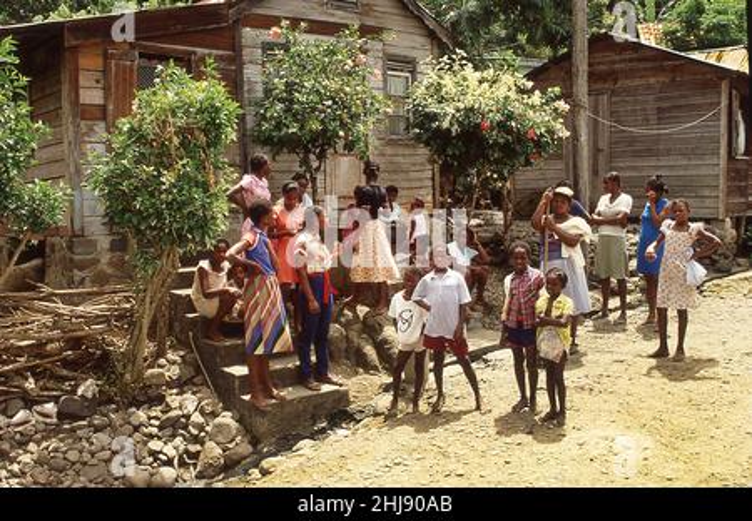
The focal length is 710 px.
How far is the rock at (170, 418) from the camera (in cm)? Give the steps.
Endpoints: (159, 426), (181, 412)
Real span ≈ 26.5 cm
Apparent span = √((181 - 159)² + (426 - 412)²) = 26 px
Distance from the camera = focal length · real span / apparent span = 710 · 26.5 / 26 = 723.7 cm
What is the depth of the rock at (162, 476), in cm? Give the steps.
Endpoints: (151, 476), (177, 476)
Real span ≈ 23.9 cm
Apparent span = 177 - 151 = 26 px
Distance from the camera = focal length · real span / apparent span = 710 · 23.9 / 26 = 652.7 cm
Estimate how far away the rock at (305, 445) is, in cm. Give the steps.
Endpoints: (291, 450), (316, 442)
Real span ≈ 23.8 cm
Apparent span = √((316 - 291)² + (450 - 442)²) = 26 px
Distance from the camera = focal length · real span / apparent span = 710 · 23.8 / 26 = 649.9 cm
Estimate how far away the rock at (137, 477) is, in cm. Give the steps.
Endpoints: (124, 477), (151, 477)
Real span ≈ 24.8 cm
Apparent span = 151 - 124 = 27 px
Distance from the camera = focal length · real span / apparent span = 710 · 24.8 / 27 = 652.1 cm
